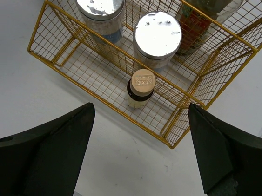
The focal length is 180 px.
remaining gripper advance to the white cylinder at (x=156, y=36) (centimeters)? The white cylinder at (x=156, y=36): 9.9 cm.
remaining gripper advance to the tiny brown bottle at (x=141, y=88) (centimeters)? The tiny brown bottle at (x=141, y=88): 4.3 cm.
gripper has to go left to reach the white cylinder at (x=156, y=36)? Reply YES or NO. NO
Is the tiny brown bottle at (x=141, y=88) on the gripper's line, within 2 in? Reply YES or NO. YES
